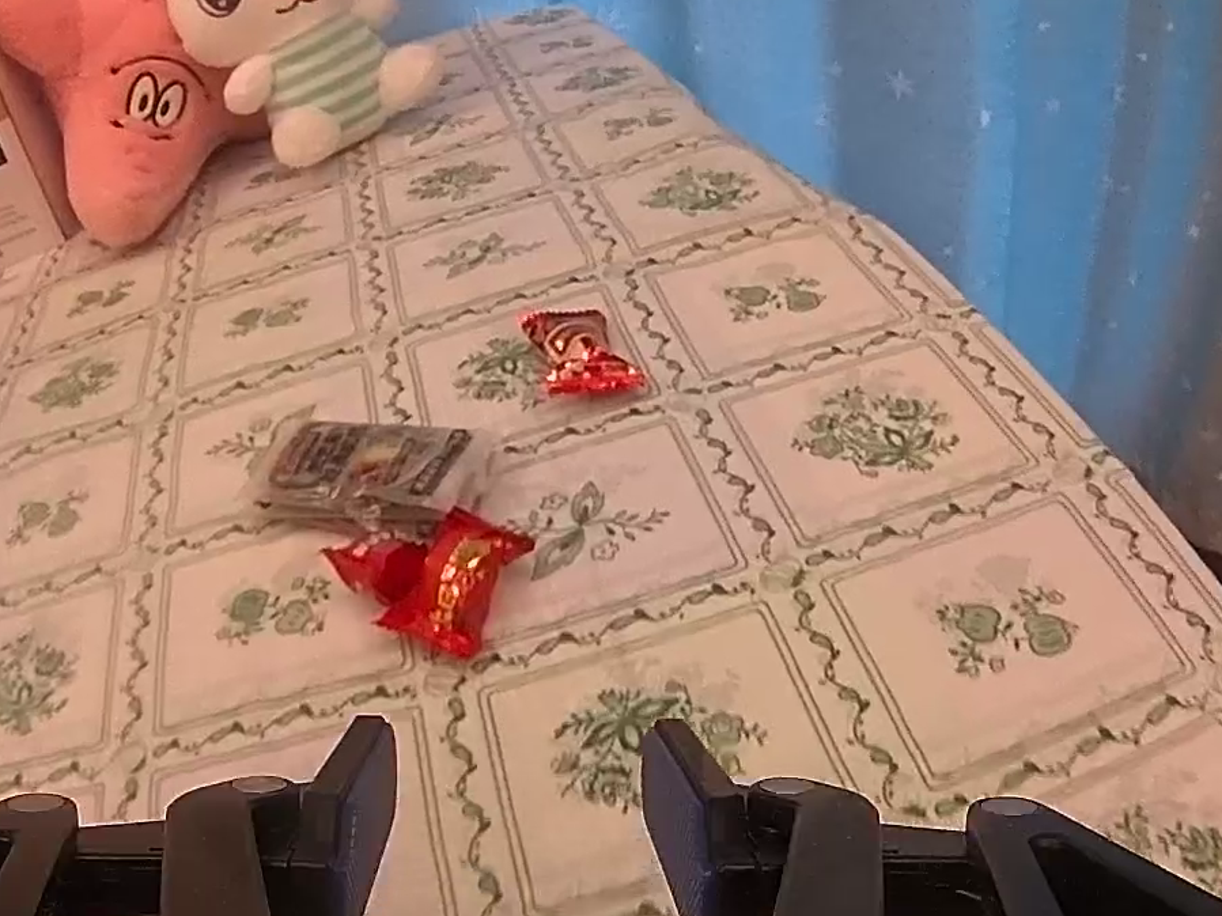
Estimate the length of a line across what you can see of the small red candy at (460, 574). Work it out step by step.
True size ≈ 4.1 cm
Endpoints: (424, 642), (488, 522)
Size in the image = √((488 - 424)² + (642 - 522)²) = 136 px
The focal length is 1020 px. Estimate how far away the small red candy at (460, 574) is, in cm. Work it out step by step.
Depth = focal length × true size / size in the image = 1020 × 4.1 / 136 = 30.8 cm
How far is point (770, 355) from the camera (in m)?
0.36
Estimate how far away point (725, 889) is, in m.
0.09
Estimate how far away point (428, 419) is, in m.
0.38
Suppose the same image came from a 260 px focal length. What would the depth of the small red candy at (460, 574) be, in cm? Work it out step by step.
Depth = focal length × true size / size in the image = 260 × 4.1 / 136 = 7.8 cm
